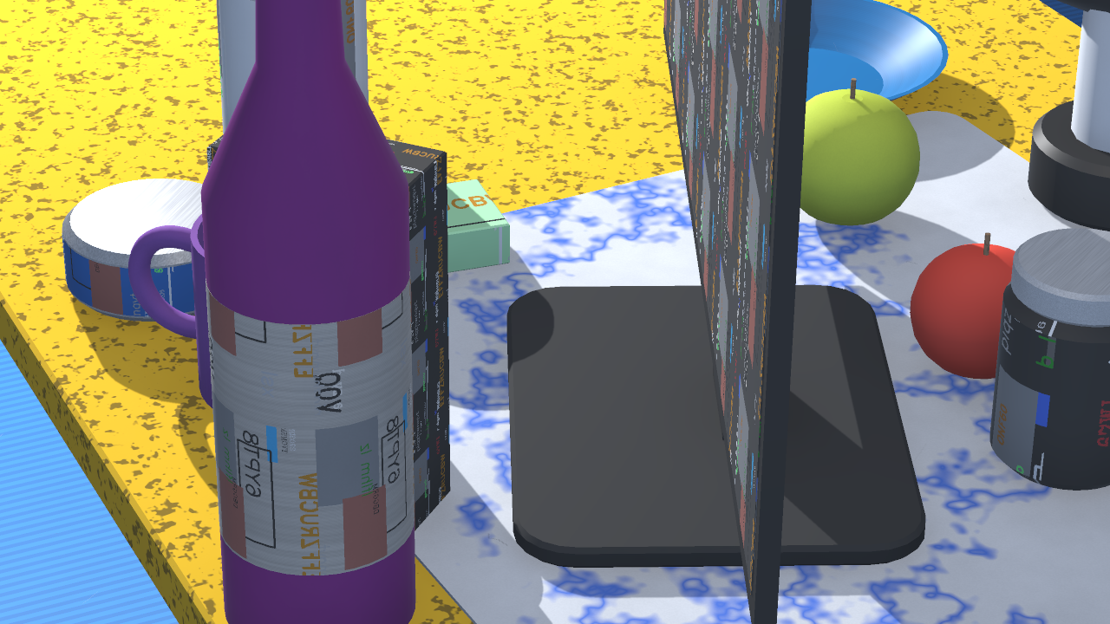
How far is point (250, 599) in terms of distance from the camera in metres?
1.144

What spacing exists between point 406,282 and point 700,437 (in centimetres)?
21.8

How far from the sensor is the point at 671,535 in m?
1.205

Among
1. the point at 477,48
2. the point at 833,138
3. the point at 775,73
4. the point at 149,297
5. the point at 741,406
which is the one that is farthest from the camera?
the point at 477,48

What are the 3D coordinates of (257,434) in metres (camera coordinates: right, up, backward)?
(-0.110, -0.046, -1.102)

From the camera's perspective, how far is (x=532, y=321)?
135.5cm

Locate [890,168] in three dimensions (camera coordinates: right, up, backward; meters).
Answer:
(0.161, 0.069, -1.425)

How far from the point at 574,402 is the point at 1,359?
1692 millimetres

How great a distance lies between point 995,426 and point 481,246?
10.99 inches

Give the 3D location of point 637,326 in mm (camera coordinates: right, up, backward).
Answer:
(38, -7, -1352)

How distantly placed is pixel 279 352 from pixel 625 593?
0.634 ft

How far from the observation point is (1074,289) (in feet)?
3.969

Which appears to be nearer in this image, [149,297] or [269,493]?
[269,493]

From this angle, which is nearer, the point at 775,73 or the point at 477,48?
the point at 775,73

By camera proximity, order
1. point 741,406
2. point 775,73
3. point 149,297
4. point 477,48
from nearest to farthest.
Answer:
point 775,73 → point 741,406 → point 149,297 → point 477,48

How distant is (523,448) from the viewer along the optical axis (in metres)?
1.261

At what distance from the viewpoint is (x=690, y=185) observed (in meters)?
1.305

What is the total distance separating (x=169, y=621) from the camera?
2.517 m

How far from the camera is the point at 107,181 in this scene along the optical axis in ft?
4.916

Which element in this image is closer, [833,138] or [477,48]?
[833,138]

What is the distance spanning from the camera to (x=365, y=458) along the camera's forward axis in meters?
1.110

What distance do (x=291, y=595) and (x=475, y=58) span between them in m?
0.559

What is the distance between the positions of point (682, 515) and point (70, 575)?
4.741 ft
